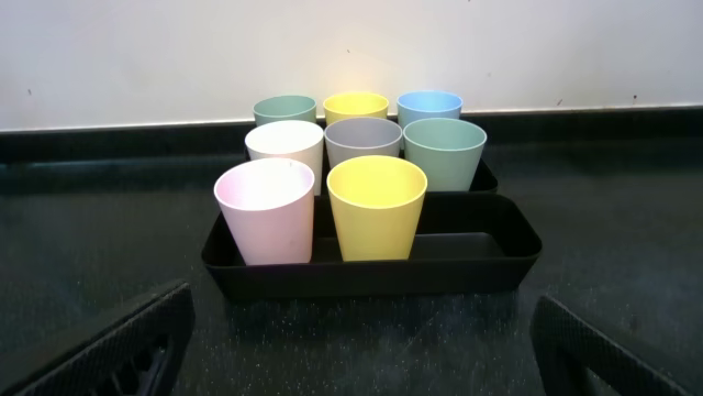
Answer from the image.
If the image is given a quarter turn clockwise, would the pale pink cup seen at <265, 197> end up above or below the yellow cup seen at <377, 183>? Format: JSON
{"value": "above"}

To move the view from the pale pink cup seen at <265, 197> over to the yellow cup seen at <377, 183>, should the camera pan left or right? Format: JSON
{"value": "right"}

